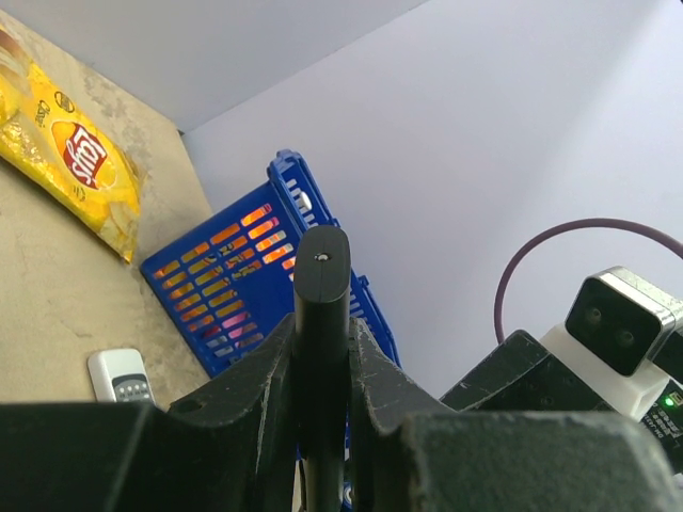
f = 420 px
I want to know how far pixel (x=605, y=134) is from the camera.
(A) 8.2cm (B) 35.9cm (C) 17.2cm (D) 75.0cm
D
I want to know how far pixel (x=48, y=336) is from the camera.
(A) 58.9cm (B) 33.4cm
B
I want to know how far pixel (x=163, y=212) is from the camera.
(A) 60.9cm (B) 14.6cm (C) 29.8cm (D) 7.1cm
A
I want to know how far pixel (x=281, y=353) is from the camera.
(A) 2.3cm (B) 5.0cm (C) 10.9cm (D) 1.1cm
C
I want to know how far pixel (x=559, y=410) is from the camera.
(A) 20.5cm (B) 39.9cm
A
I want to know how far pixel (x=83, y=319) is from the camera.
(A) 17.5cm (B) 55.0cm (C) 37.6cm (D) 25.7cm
C
